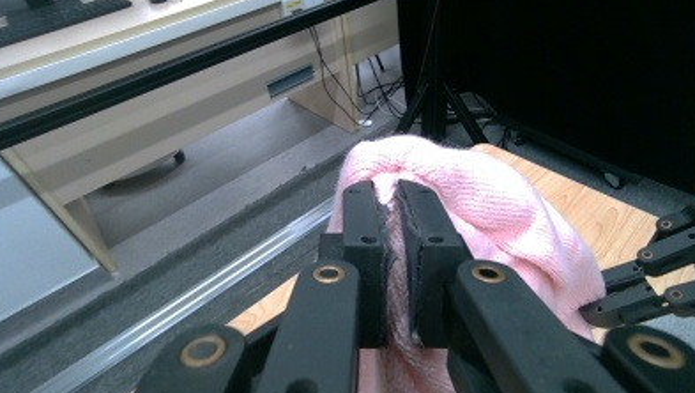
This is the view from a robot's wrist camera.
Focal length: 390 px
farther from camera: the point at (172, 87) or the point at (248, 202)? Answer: the point at (248, 202)
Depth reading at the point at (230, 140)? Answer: approx. 1.88 m
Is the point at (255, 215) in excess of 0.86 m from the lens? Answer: yes
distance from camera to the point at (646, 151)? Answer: approx. 1.23 m
